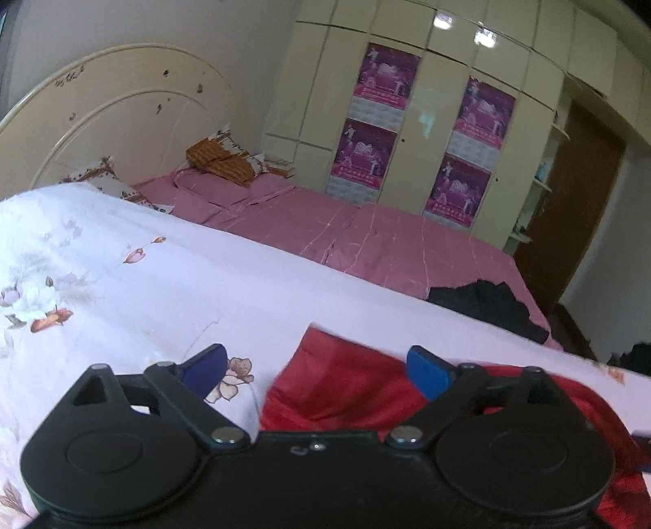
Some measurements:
Am I right that the spot at (140, 129) is closer to the camera than the spot at (240, 326), or not? Reply YES or NO. NO
Measure how far the spot at (375, 223) and the spot at (140, 129) are from each other. (Unit: feet) ~3.7 feet
Is the spot at (527, 111) located more distant from the camera compared to the spot at (236, 63)? Reply YES or NO. YES
What distance separates the spot at (406, 46) from the camera (feet)? ~5.2 feet
Tell me how far it is between the spot at (527, 111) and the spot at (481, 316). (Unit: feet) ~5.9 feet
Which is nearer to the camera, would you say: the spot at (481, 316) or the spot at (375, 223)? the spot at (481, 316)
